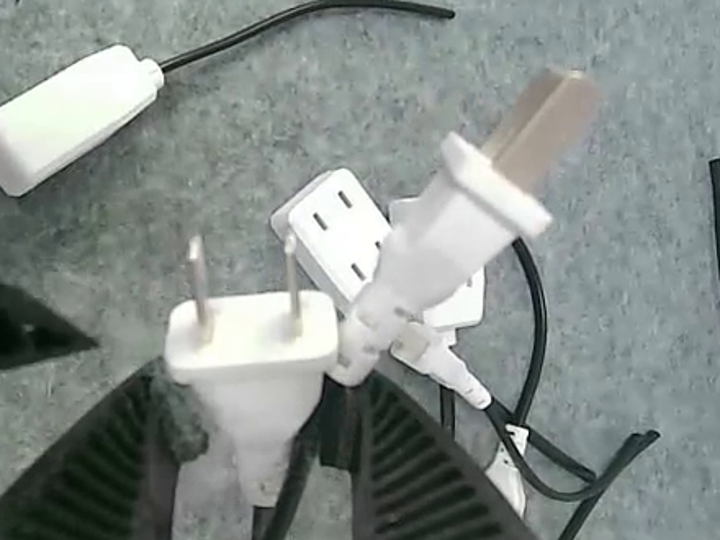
> does the spot at pixel (694, 107) exceed 0.2 metres in distance from the camera
Reply YES or NO.
YES.
> From the camera's point of view, is the spot at pixel (76, 51) or the spot at pixel (46, 491) farther away?
The spot at pixel (76, 51).
> Camera distance of the spot at pixel (504, 504)?
0.094 metres.
> Answer this for the image: the spot at pixel (25, 514) closer to the camera than the spot at pixel (557, 431)? Reply YES or NO.
YES.
> How far from the camera would you say the spot at pixel (442, 531) is?
0.090 metres.
> How far is it from the spot at pixel (76, 51) over to the spot at pixel (694, 107)?
0.292 metres.
> Give me the direct distance from the spot at pixel (557, 431) to the spot at pixel (25, 514).
0.265 metres.
> Measure the straight-line distance from the spot at pixel (46, 491) to the spot at pixel (442, 531).
0.049 metres.
